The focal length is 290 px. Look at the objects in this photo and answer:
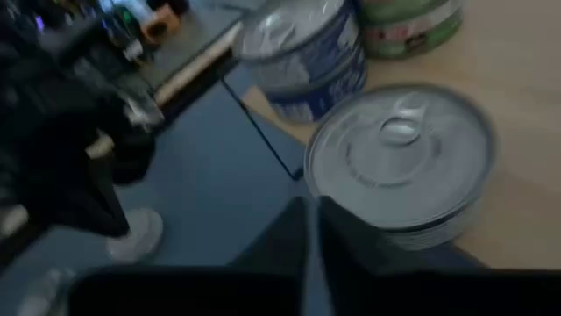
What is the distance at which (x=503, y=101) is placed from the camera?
0.166m

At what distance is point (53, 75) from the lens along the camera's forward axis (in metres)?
0.242

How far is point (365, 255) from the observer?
6.4 cm

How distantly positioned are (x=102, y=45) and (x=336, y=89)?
1.146 meters

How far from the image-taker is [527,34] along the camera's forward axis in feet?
0.607

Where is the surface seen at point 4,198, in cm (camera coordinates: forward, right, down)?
(22.7, -22.4, 3.2)

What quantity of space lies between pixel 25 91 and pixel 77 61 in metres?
0.956

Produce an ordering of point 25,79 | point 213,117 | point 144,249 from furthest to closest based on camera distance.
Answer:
1. point 213,117
2. point 144,249
3. point 25,79

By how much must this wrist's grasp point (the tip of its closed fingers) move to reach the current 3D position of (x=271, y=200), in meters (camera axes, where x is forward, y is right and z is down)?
(0.268, -0.025, 0.036)

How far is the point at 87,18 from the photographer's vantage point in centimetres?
101.4

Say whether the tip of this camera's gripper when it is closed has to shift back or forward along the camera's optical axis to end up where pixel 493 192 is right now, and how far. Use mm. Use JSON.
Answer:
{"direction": "forward", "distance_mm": 31}

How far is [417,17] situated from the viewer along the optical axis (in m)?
0.189

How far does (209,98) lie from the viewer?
23.10 inches

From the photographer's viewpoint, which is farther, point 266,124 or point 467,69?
point 266,124

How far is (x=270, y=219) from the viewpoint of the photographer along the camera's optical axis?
1.184 feet

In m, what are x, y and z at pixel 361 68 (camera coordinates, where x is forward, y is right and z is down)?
(0.209, 0.058, -0.067)

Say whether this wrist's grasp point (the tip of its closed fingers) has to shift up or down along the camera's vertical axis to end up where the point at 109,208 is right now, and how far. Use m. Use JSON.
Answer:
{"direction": "down", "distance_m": 0.025}

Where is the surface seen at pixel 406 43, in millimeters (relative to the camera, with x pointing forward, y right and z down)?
(204, 89, -84)

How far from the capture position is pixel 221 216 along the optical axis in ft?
1.293

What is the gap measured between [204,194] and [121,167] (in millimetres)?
134

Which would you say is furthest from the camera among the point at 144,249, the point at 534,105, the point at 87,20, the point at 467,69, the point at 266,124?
the point at 87,20

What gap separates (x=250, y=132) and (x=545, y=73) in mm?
373

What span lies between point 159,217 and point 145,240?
0.041 m

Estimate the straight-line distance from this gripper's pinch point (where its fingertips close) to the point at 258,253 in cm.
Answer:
4.8

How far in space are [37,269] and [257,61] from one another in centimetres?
56.0

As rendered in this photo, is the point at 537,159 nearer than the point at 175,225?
Yes

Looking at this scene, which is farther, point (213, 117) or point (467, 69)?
point (213, 117)
